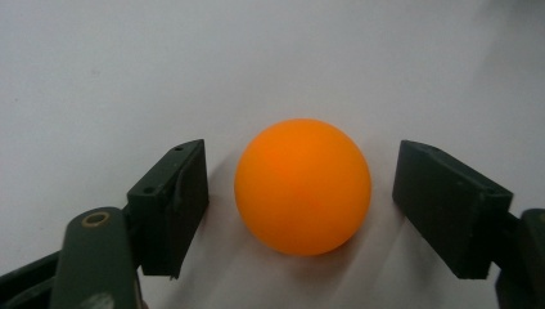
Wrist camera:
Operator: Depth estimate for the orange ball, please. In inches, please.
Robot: 2.7 in.
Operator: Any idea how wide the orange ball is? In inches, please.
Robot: 1.5 in.
